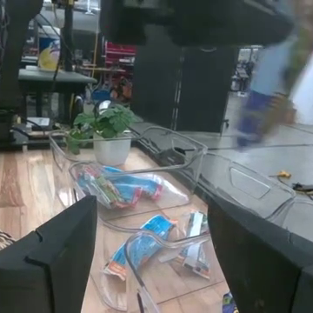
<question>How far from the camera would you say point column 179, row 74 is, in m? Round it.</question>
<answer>3.91</answer>
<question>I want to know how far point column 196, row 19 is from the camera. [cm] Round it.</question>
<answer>22</answer>
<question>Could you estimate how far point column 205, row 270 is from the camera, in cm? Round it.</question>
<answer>36</answer>
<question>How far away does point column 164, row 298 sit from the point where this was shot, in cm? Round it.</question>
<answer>31</answer>
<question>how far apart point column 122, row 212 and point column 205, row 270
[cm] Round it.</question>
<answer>17</answer>
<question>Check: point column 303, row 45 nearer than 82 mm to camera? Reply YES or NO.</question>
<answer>NO</answer>
